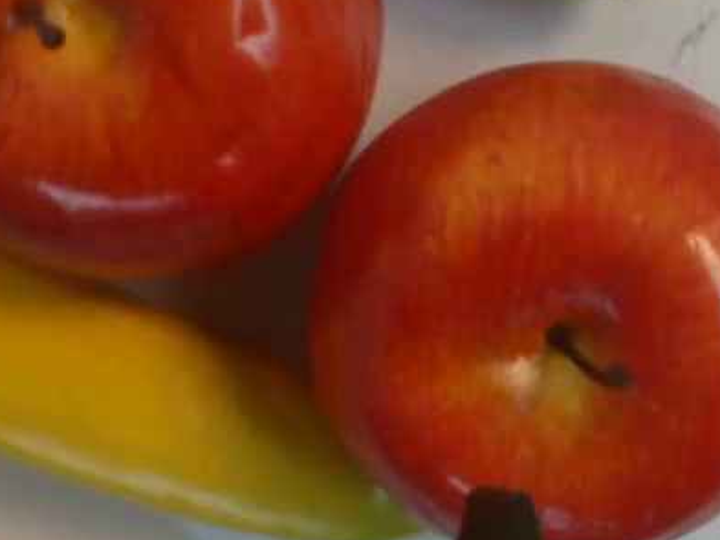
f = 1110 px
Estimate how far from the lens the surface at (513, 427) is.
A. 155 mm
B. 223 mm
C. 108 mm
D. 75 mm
A.
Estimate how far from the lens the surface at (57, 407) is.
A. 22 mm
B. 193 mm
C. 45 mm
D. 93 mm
B.
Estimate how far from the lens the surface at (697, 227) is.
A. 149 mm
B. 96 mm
A.
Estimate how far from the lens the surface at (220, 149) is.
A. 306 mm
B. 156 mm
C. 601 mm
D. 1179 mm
B.
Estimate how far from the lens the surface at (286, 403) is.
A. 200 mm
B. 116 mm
A.
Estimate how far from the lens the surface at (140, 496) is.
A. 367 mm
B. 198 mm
B.
